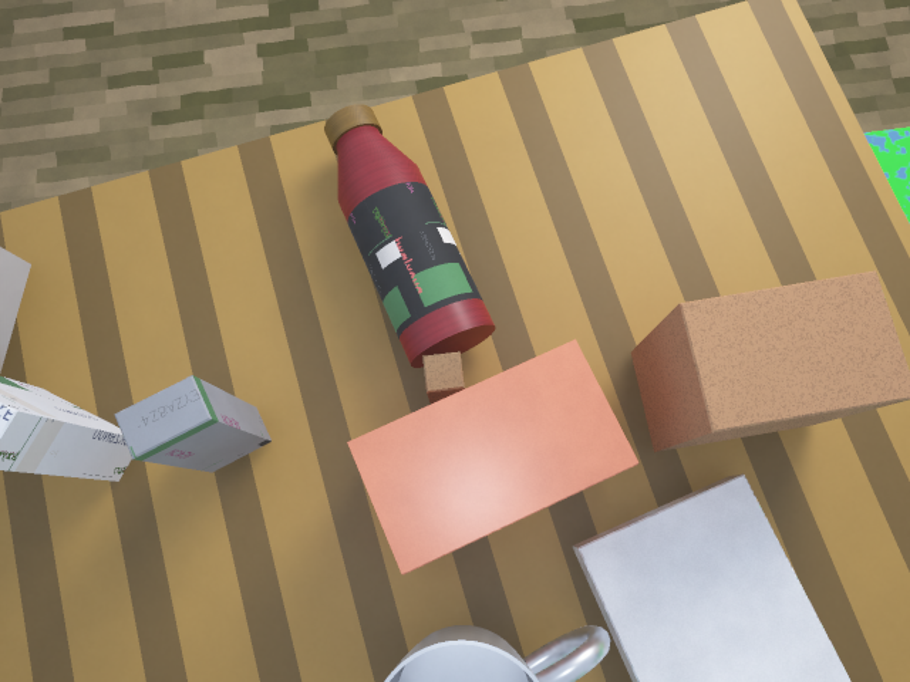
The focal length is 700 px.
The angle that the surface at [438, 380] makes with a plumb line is 90 degrees.
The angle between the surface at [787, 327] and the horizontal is 0 degrees.
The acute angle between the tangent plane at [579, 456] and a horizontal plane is 0 degrees.
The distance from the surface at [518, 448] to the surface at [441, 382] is 2 inches.
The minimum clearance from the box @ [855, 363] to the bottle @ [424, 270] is 3 inches.
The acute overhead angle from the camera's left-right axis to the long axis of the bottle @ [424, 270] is 66 degrees.
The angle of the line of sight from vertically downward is 14 degrees.
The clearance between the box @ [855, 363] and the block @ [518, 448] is 1 inch.
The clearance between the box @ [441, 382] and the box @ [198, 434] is 3 inches.
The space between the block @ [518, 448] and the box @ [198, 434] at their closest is 2 inches.
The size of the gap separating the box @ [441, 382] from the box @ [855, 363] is 4 inches.
